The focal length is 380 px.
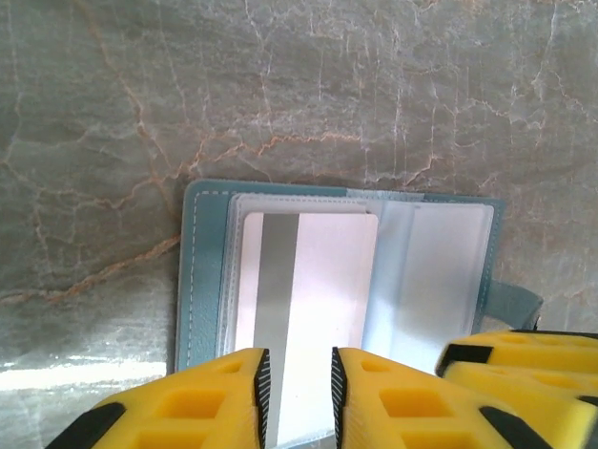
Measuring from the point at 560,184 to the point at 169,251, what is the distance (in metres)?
0.230

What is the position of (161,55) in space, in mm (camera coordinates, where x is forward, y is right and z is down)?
(99, -37, -45)

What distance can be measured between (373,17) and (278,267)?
9.4 centimetres

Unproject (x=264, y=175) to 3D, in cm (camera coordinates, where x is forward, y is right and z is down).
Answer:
(12.2, -1.1, -1.6)

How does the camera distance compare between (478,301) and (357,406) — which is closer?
(357,406)

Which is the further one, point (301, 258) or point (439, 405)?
point (301, 258)

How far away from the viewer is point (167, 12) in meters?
0.098

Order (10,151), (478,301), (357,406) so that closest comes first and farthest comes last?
(357,406) → (10,151) → (478,301)

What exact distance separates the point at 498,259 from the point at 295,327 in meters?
0.135

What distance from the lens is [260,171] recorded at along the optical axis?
12.1 cm

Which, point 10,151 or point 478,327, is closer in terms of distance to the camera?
point 10,151

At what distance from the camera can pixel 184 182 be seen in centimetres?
10.9

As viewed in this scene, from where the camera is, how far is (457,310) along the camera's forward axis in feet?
0.608

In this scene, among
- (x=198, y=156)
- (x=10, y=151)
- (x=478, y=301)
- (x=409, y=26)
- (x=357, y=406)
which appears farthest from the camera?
(x=478, y=301)

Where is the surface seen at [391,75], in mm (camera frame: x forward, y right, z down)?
(142, 35, -56)

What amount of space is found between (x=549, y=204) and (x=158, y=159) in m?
0.224

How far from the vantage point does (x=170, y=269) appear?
0.112 metres

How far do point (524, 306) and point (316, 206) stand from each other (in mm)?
128

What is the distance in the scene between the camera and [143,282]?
0.357ft

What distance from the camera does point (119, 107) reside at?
0.317 feet

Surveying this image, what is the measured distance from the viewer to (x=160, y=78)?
0.330 feet

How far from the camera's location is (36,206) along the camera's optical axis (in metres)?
0.091

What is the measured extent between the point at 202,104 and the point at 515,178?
170mm
